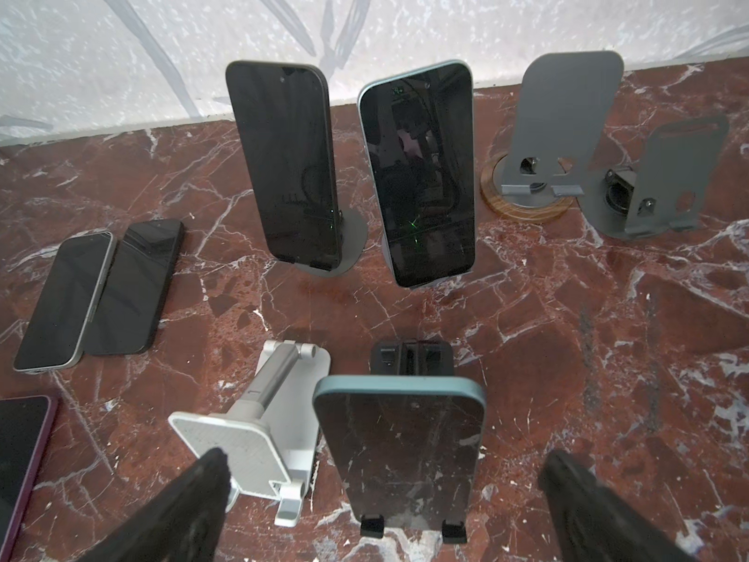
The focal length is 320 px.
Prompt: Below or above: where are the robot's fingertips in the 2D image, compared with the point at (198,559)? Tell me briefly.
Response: The robot's fingertips appear above the point at (198,559) in the 2D image.

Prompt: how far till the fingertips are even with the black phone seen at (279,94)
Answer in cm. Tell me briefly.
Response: It's 17.4 centimeters.

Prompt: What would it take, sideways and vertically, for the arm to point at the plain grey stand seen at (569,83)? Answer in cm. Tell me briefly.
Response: Jog 14.2 centimeters to the right and 10.6 centimeters up.

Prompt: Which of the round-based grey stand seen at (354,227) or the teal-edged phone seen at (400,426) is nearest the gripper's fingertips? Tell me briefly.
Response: It would be the teal-edged phone.

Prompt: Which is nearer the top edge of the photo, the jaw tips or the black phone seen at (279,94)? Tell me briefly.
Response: The black phone seen at (279,94) is nearer the top of the photo than the jaw tips.

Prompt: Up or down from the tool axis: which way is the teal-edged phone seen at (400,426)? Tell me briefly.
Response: The gripper should go down.

